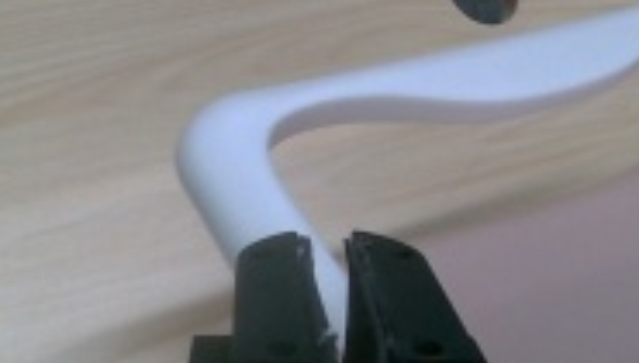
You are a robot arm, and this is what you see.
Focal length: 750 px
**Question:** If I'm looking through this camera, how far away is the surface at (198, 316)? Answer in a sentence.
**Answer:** I'd say 34.5 centimetres.

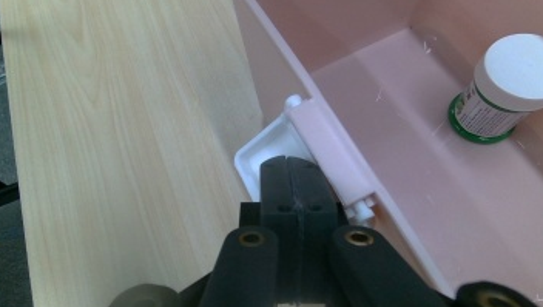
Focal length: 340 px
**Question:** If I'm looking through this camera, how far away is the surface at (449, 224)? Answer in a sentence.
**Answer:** I'd say 19.7 centimetres.

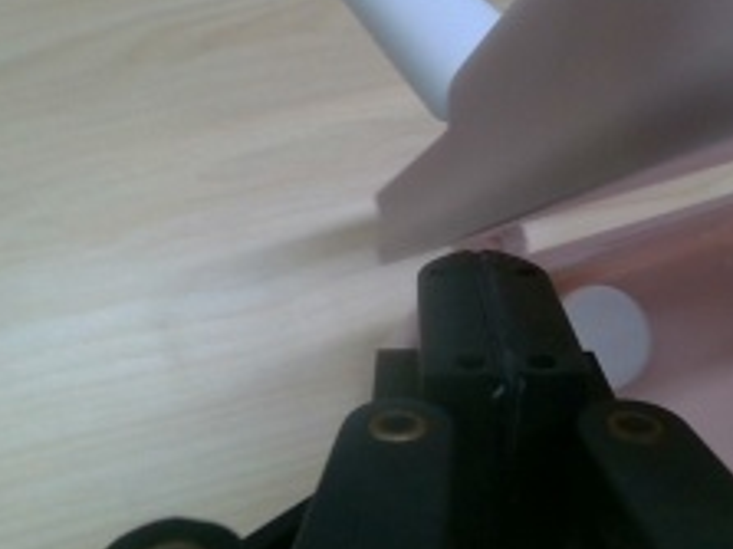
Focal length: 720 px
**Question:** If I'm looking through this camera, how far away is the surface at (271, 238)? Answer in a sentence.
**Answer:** I'd say 31.8 centimetres.

